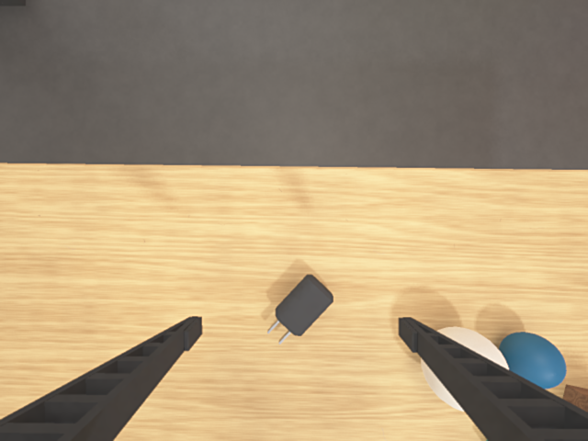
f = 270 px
alignment move for the ball near <534, 358>?
6.7 inches right and 1.9 inches down to line up with the ball near <534, 358>.
alignment move for the surface at <154, 395>?
4.9 inches left and 4.0 inches down to line up with the surface at <154, 395>.
alignment move for the surface at <429, 199>?
4.4 inches right and 2.7 inches up to line up with the surface at <429, 199>.
alignment move for the surface at <53, 254>?
8.4 inches left and 0.9 inches up to line up with the surface at <53, 254>.
Robot self-check: advance 5 inches in gripper direction; still short of the ball near <534, 358>? (yes/no)
no
How far laterally do the gripper fingers have to travel to be aligned with the charger?
Maybe 0.1 inches right.
the depth at the surface at <53, 254>?
Estimated at 9.2 inches.
